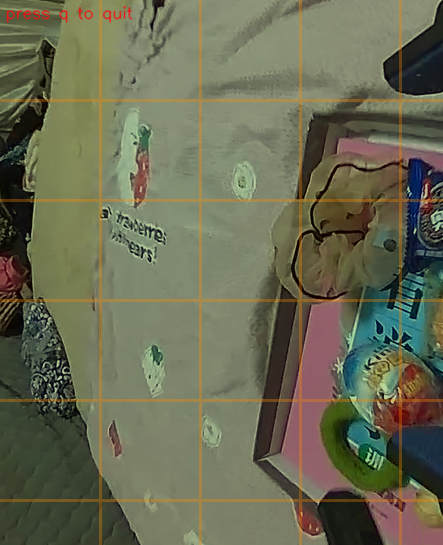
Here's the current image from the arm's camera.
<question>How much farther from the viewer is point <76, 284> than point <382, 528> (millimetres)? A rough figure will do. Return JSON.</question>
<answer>{"value_mm": 704}</answer>
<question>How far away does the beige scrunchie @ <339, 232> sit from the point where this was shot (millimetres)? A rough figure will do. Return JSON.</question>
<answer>{"value_mm": 296}</answer>
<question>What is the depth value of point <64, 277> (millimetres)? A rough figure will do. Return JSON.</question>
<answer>{"value_mm": 1110}</answer>
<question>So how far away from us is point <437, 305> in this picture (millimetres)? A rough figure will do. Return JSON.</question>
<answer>{"value_mm": 247}</answer>
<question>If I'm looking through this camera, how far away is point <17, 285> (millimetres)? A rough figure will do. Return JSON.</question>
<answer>{"value_mm": 1546}</answer>
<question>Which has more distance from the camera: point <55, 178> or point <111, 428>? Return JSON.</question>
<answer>{"value": "point <55, 178>"}</answer>
